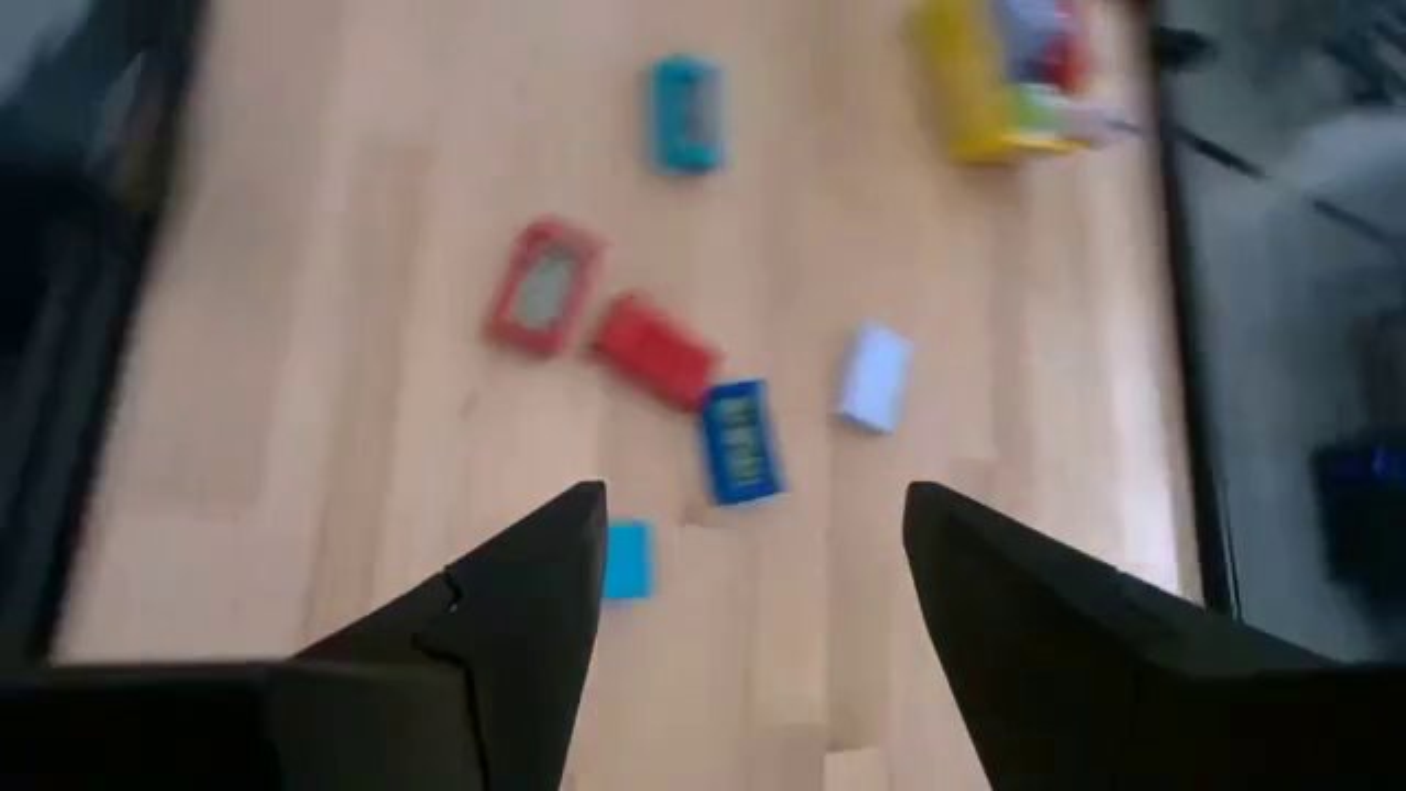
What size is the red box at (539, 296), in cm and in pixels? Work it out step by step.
True span ≈ 6.6 cm
Opposite edges: (520, 348), (568, 225)
Apparent span = √((568 - 520)² + (348 - 225)²) = 132 px
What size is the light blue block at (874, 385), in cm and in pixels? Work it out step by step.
True span ≈ 6.3 cm
Opposite edges: (864, 428), (888, 330)
Apparent span = √((888 - 864)² + (428 - 330)²) = 101 px
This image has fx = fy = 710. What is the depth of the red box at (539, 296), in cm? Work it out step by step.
Distance from the camera = focal length × true span / apparent span = 710 × 6.6 / 132 = 35.5 cm
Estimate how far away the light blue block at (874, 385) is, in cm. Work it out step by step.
Distance from the camera = focal length × true span / apparent span = 710 × 6.3 / 101 = 44.3 cm
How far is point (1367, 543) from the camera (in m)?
2.50
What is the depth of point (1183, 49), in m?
0.67
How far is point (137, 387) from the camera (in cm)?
26.5
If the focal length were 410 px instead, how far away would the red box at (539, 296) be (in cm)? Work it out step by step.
Distance from the camera = focal length × true span / apparent span = 410 × 6.6 / 132 = 20.5 cm
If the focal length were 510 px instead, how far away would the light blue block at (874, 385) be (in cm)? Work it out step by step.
Distance from the camera = focal length × true span / apparent span = 510 × 6.3 / 101 = 31.8 cm
